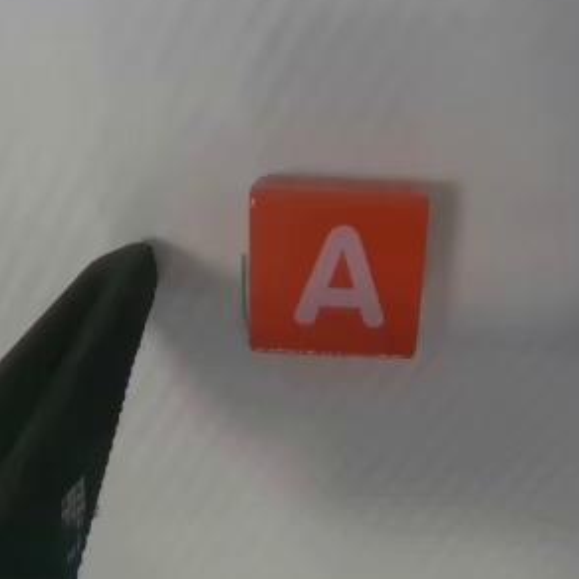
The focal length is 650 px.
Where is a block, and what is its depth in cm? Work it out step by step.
Position in the image: (336, 227)
Edges: (248, 263), (422, 269)
Apparent size = sqrt((422 - 248)^2 + (269 - 263)^2) = 174 px
True size: about 3.0 cm
Distance = focal length * true size / apparent size = 650 * 3.0 / 174 = 11.2 cm
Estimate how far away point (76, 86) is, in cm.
11.5
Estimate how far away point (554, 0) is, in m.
0.111
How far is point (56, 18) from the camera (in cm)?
11.1
